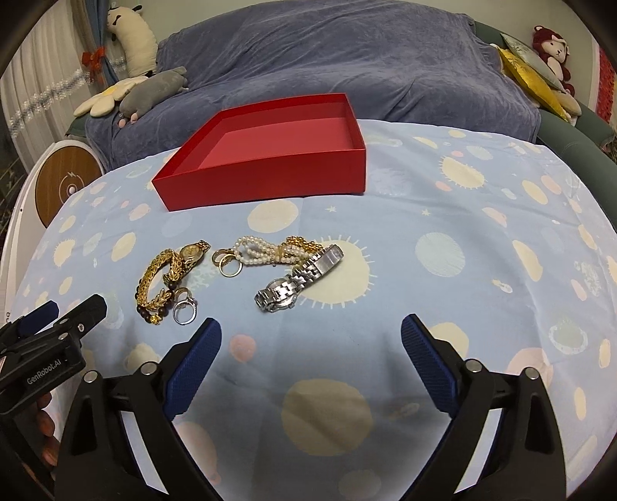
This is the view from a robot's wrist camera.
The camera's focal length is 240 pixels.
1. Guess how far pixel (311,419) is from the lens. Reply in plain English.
Maybe 11.3 cm.
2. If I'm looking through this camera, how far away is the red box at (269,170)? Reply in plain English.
21.8 cm or so.
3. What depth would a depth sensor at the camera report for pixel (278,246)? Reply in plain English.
Roughly 18.8 cm from the viewpoint.
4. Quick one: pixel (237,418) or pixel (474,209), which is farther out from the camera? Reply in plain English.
It would be pixel (474,209).
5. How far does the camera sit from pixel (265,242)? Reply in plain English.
19.0 cm.
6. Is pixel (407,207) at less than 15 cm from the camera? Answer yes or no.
No
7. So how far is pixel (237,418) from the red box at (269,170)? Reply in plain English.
It comes to 20.8 cm.
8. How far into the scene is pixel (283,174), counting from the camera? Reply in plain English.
22.1 cm, roughly.
